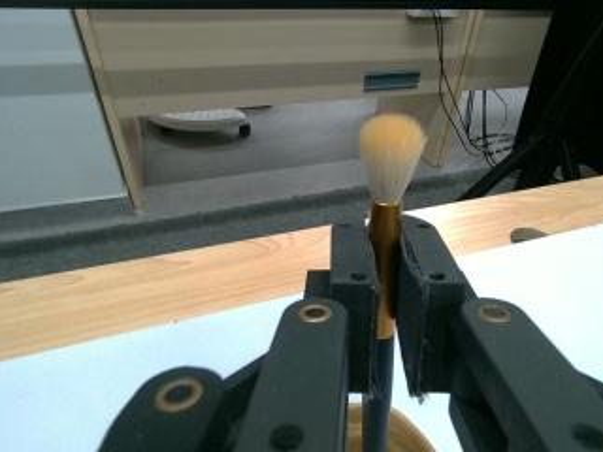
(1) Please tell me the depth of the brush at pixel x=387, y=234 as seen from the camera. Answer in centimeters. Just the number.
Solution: 9.5
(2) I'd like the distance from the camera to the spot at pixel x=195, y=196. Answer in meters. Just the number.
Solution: 1.475
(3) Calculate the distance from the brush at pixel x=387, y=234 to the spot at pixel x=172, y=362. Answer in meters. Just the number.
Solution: 0.224
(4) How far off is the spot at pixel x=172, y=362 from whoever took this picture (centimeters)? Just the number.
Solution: 27.3
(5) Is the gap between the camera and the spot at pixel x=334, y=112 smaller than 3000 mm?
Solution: yes
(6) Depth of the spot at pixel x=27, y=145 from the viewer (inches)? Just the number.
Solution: 46.3
